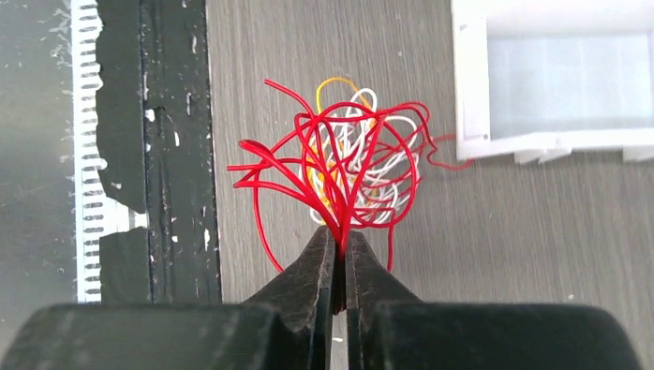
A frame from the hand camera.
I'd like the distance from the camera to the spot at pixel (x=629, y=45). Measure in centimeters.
33.2 centimeters
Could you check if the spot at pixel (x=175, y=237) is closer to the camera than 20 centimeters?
no
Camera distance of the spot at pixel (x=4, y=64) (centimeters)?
39.5 centimeters
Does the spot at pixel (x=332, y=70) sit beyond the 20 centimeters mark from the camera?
yes
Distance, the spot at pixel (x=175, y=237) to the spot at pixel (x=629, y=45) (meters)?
0.425 meters
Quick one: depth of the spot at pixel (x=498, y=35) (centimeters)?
33.6 centimeters
